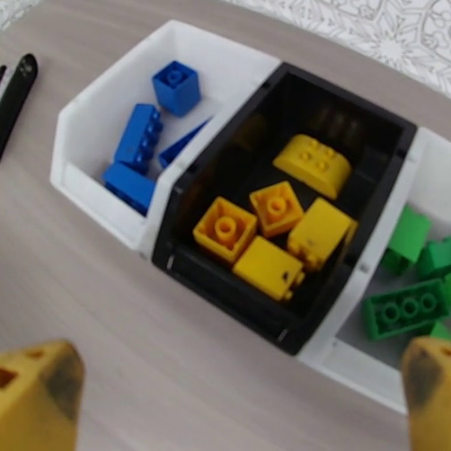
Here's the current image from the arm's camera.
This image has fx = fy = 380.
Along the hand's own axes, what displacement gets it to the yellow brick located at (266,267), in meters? right: 0.011 meters / down: 0.081 meters / forward: 0.139 meters
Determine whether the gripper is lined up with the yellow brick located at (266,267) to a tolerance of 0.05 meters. no
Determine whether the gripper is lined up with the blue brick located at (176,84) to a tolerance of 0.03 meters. no
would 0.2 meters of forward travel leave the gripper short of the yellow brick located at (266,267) no
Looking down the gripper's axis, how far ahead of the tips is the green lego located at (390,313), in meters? ~0.116 meters
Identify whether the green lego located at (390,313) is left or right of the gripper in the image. right
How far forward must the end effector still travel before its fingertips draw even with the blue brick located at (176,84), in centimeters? ~28.4 centimeters
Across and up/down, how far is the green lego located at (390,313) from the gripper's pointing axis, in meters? right: 0.102 meters / down: 0.112 meters
